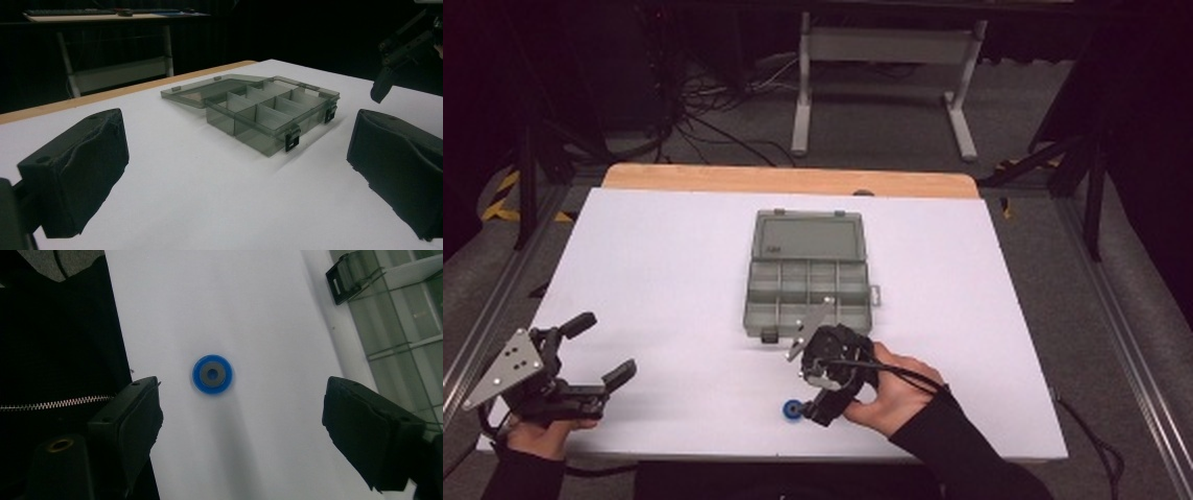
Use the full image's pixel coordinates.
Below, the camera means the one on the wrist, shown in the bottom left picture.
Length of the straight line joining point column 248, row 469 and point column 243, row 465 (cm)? about 0.4 centimeters
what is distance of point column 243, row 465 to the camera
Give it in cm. about 16.6 centimeters
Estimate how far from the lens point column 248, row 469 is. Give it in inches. about 6.5 inches
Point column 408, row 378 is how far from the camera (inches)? about 5.3 inches
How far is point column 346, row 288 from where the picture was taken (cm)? about 15.5 centimeters
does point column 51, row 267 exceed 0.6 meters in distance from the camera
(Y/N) Y
